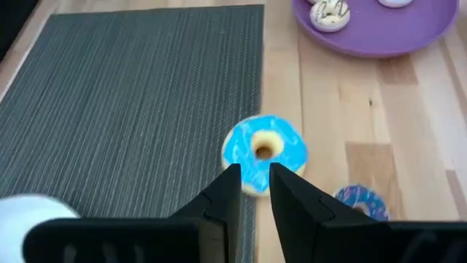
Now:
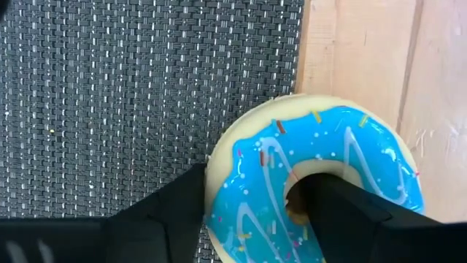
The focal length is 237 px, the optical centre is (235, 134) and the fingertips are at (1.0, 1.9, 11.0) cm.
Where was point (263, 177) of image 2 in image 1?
[242, 136]
